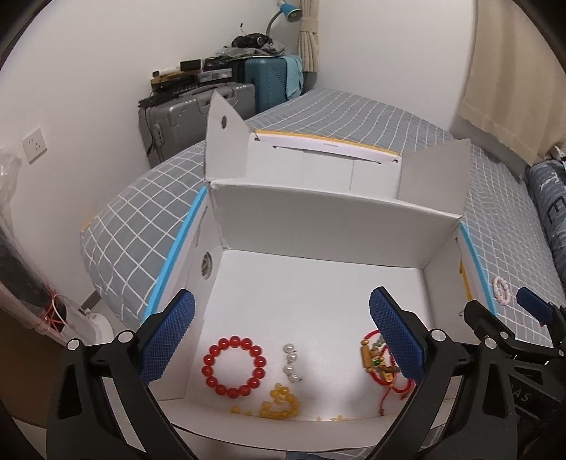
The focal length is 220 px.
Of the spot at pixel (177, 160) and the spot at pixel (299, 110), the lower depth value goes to the spot at pixel (177, 160).
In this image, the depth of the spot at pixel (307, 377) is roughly eight inches.
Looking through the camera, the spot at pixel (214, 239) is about eleven inches away.
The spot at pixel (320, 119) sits thirty-one inches from the camera.
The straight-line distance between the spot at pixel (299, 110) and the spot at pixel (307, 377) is thirty-seven inches.
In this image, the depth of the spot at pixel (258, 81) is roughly thirty-one inches.
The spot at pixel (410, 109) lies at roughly thirty-six inches from the camera.
